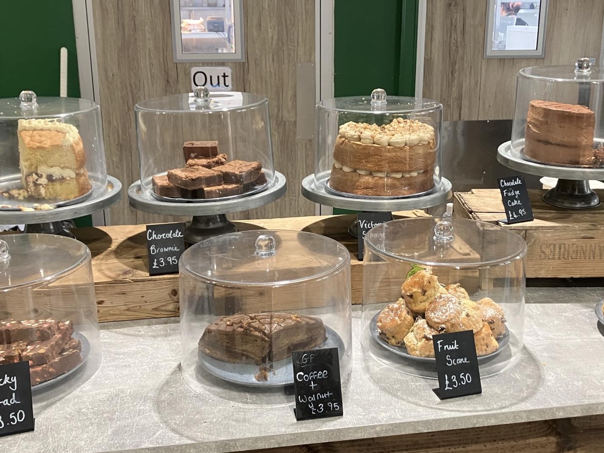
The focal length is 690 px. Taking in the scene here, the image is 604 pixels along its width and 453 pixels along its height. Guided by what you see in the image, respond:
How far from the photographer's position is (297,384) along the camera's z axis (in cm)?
123

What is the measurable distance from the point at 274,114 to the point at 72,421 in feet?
8.72

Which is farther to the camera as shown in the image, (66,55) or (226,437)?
(66,55)

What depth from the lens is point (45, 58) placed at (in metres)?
3.47

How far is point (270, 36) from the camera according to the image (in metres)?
3.59

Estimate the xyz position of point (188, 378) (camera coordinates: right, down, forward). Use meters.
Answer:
(-0.22, 0.29, 1.36)

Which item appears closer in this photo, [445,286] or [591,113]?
[445,286]

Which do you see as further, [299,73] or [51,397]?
[299,73]

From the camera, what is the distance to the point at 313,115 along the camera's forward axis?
3.75 metres

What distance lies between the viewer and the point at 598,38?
381 cm

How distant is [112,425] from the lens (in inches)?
48.2

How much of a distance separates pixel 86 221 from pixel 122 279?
2.27 m

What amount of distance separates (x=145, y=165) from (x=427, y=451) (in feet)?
3.51

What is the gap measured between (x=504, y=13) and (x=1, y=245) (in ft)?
10.2

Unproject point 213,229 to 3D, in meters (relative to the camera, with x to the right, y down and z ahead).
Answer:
(-0.22, 0.01, 1.73)

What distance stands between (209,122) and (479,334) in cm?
98

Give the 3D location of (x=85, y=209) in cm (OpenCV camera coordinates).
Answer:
(-49, -4, 160)

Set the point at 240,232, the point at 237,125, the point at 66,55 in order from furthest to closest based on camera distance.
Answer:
the point at 66,55 → the point at 237,125 → the point at 240,232

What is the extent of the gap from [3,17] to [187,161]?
220 cm

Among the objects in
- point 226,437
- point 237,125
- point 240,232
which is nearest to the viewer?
point 226,437

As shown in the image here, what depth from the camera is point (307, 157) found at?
12.5 feet

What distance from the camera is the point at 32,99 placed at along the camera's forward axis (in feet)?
5.84

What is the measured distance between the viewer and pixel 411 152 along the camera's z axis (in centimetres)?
166
